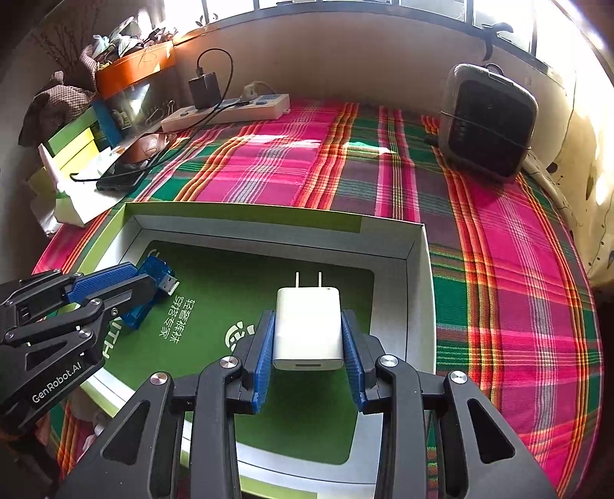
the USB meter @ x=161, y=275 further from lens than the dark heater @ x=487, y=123 No
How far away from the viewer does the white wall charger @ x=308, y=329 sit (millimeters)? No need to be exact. 106 mm
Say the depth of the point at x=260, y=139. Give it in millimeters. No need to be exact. 275 mm
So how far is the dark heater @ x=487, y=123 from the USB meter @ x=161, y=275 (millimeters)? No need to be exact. 337 mm
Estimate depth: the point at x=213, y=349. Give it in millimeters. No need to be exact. 123 mm
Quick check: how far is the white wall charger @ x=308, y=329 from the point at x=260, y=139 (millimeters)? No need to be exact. 259 mm
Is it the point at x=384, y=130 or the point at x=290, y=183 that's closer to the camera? The point at x=290, y=183
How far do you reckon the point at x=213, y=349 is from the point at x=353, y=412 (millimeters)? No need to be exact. 85 mm
